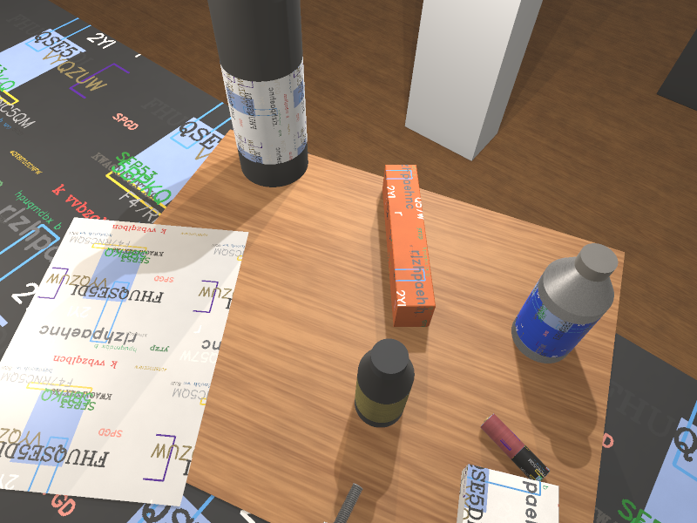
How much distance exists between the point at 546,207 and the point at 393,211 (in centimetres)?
122.2

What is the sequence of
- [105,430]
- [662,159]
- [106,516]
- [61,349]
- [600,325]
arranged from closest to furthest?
[106,516] < [105,430] < [61,349] < [600,325] < [662,159]

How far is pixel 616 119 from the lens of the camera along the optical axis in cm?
189.5

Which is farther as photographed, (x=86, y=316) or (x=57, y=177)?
(x=57, y=177)

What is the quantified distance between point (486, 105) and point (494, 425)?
1.295 meters

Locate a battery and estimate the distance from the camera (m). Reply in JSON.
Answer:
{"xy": [514, 448], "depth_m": 0.452}

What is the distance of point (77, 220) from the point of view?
607mm

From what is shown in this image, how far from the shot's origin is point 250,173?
0.636 m

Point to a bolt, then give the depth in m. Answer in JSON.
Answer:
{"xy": [348, 504], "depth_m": 0.424}

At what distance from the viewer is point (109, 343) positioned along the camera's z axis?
518 mm

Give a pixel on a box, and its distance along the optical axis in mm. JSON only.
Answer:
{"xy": [407, 248], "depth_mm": 541}

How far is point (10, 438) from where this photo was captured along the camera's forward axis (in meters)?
0.461

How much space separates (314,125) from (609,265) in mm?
1533

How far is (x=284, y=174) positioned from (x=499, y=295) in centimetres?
29.3

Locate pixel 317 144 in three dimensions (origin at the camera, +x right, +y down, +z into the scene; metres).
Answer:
(-0.108, -0.407, 1.776)

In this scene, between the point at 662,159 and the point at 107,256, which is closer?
the point at 107,256

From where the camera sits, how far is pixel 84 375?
0.497 metres

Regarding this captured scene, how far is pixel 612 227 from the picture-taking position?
5.238 ft

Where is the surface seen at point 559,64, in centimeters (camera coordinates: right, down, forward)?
(86.1, -80.1, 208.2)

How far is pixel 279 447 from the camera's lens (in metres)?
0.464
